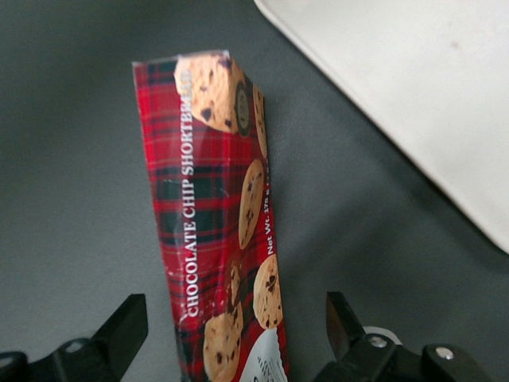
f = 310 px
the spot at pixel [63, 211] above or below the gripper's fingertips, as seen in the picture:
above
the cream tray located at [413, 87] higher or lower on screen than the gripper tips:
higher
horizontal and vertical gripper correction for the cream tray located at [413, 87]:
right by 0.109 metres; up by 0.112 metres
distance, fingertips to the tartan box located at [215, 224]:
0.060 metres
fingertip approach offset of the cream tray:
0.043 metres
